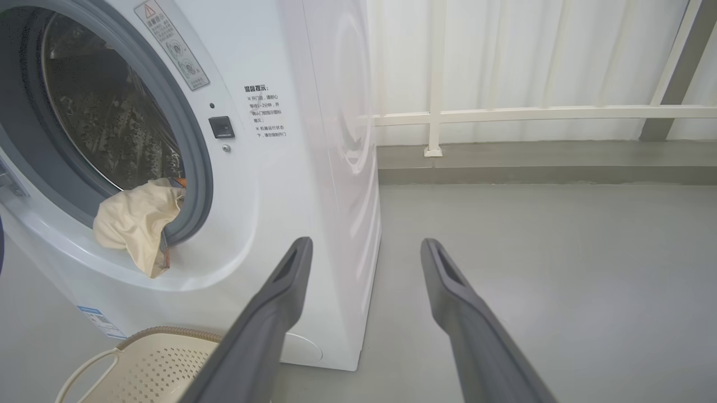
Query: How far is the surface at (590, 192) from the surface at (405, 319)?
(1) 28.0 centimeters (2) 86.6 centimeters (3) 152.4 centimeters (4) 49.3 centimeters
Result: (2) 86.6 centimeters
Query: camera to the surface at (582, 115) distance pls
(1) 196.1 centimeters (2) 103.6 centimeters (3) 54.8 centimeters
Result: (2) 103.6 centimeters
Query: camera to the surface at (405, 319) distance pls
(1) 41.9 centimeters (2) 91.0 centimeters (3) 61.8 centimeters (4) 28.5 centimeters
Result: (3) 61.8 centimeters
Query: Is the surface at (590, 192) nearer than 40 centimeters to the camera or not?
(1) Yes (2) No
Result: (2) No
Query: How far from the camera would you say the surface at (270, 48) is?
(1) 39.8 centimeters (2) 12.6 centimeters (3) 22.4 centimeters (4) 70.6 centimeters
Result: (3) 22.4 centimeters
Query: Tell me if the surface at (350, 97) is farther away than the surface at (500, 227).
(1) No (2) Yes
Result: (1) No
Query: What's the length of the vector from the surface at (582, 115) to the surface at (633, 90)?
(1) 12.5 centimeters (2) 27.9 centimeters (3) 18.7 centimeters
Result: (3) 18.7 centimeters
